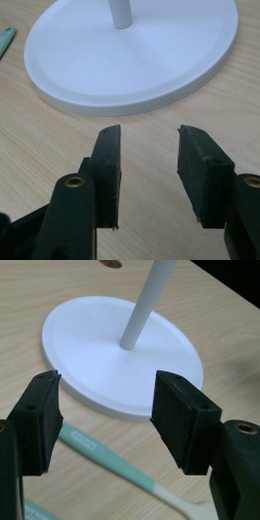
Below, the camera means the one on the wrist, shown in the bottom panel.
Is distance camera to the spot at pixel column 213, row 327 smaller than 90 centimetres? yes
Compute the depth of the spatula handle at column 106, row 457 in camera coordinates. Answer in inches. 7.9 inches
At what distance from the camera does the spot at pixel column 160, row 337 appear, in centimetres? 33.8 centimetres
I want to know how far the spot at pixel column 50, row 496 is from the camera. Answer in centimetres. 17.1 centimetres
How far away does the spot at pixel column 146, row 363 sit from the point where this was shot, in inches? 11.5 inches
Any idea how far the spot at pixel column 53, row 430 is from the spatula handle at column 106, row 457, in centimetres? 11.8 centimetres
